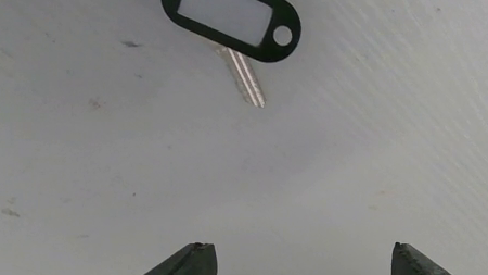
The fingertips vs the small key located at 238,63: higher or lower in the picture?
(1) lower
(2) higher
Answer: 1
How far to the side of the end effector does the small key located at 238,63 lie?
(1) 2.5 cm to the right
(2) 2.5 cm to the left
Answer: 2
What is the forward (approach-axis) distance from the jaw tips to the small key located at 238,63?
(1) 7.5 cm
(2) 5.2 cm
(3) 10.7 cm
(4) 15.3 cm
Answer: 1
